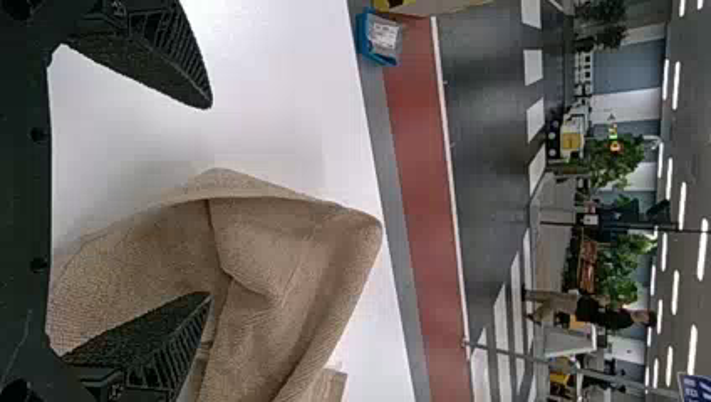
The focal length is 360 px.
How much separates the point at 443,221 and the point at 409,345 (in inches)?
39.60

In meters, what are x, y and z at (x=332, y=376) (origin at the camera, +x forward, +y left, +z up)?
(0.456, 0.029, -0.223)

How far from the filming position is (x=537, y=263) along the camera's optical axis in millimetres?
6871

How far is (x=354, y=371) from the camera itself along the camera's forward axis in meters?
0.50

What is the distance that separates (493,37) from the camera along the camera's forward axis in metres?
4.19

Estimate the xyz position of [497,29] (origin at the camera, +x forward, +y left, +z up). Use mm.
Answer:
(4326, -1698, 2046)

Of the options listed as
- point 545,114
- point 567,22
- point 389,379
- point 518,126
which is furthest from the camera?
point 567,22

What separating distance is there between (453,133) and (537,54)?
5.03 meters

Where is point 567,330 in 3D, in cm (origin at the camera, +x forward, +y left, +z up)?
(673.7, -396.7, -246.2)

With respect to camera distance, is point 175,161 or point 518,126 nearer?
point 175,161

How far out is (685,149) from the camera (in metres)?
8.35

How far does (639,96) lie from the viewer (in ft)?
39.61

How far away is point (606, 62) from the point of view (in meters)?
12.21

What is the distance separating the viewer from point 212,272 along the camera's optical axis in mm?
299

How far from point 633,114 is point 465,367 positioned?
1302.7cm

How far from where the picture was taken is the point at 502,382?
4.77 metres

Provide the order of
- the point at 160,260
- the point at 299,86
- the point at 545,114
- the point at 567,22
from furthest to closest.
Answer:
the point at 567,22 → the point at 545,114 → the point at 299,86 → the point at 160,260

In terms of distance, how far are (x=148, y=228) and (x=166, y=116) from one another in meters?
0.09

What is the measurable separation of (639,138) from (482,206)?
281.60 inches

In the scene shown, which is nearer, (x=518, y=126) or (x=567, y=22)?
(x=518, y=126)

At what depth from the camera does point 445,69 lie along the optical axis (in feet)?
9.65

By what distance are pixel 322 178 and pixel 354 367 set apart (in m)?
0.27
